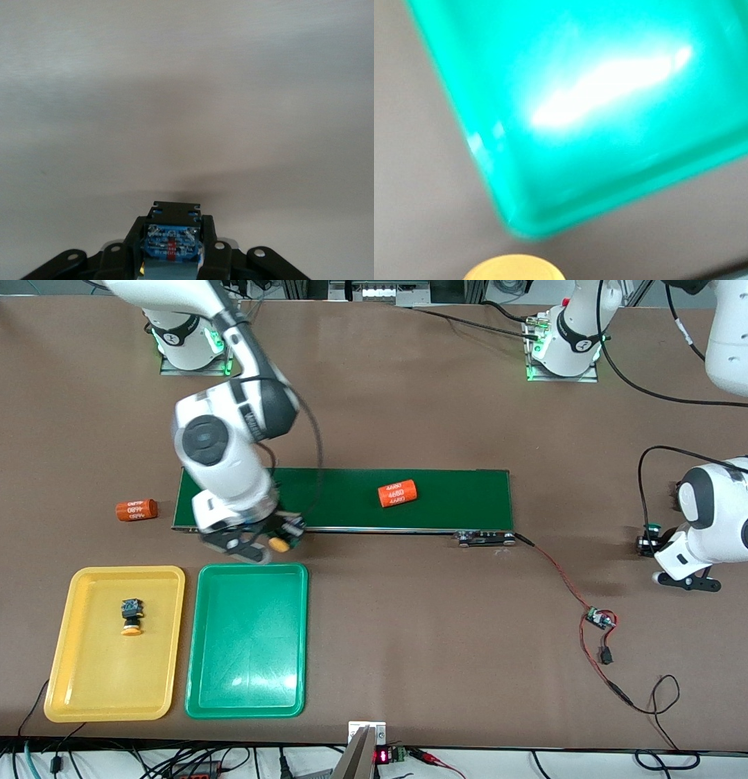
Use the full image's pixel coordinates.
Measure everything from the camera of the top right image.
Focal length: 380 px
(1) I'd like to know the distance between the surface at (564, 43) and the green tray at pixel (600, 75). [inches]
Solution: About 1.6 inches.
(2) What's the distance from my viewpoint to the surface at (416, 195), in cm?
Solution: About 33.7 centimeters.
